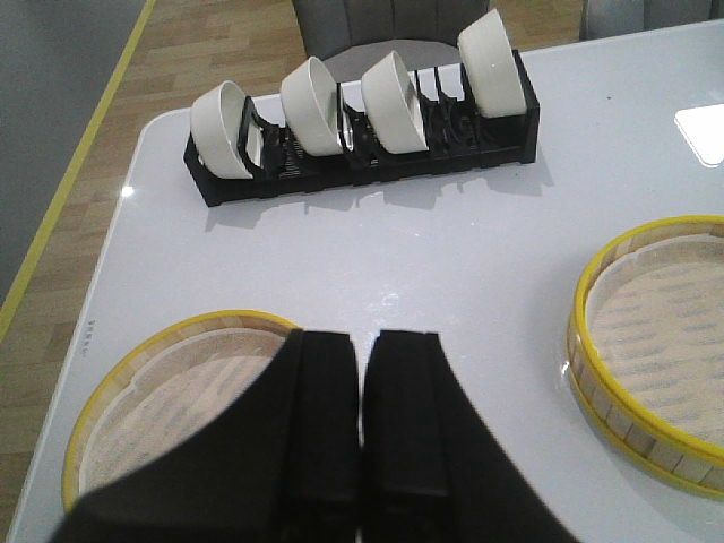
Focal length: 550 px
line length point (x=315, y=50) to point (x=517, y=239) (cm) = 93.4
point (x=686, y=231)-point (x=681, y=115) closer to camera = point (x=686, y=231)
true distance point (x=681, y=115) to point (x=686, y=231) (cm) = 24.2
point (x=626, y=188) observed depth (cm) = 60.8
